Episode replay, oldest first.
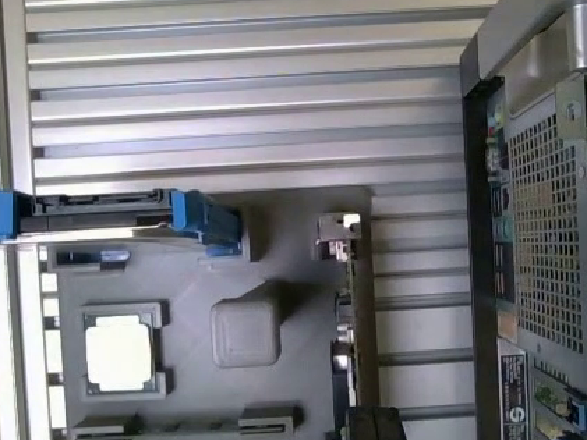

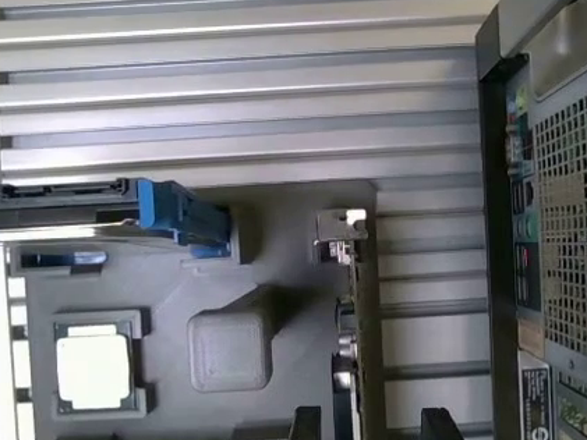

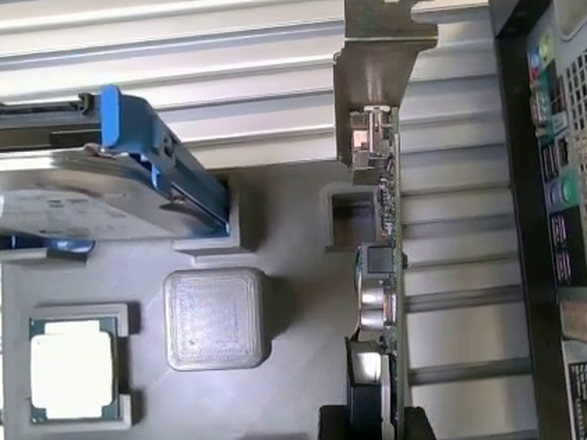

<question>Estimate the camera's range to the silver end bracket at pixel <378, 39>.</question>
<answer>5.4 inches.</answer>
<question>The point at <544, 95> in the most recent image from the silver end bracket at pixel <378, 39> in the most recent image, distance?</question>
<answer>6.4 inches.</answer>
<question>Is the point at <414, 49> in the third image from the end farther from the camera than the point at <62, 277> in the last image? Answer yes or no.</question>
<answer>Yes.</answer>
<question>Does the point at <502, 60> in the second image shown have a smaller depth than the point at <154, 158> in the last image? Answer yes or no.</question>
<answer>No.</answer>
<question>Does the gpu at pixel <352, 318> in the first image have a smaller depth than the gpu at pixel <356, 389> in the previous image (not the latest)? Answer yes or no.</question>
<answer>No.</answer>
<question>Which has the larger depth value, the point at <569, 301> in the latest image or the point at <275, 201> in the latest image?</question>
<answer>The point at <275, 201> in the latest image.</answer>
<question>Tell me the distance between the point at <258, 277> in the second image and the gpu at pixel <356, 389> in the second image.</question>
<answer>4.1 inches.</answer>
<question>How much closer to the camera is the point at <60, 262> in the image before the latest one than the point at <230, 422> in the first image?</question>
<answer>2.4 inches.</answer>
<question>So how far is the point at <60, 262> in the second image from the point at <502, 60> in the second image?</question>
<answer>10.3 inches.</answer>
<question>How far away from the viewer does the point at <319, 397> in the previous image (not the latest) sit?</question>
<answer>13.1 inches.</answer>
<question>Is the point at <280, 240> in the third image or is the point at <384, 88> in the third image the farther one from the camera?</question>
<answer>The point at <280, 240> in the third image.</answer>
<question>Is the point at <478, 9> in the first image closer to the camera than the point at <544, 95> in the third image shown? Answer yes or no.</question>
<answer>No.</answer>
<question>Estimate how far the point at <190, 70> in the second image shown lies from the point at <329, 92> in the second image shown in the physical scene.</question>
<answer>3.5 inches.</answer>
